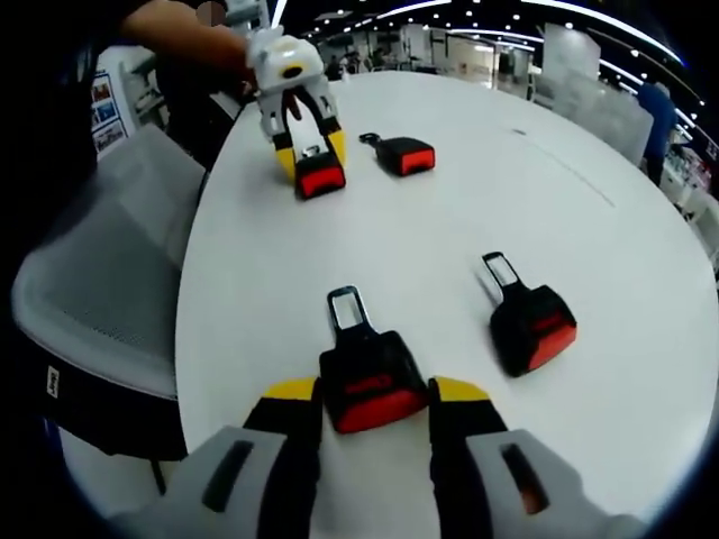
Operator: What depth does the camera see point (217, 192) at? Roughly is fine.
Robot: about 297 millimeters
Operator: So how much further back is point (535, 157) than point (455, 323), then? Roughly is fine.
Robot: about 135 millimeters
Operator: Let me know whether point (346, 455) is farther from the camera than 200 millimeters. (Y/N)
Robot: N
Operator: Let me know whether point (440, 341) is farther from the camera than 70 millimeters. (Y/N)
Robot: Y
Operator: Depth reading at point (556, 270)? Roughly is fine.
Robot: about 155 millimeters
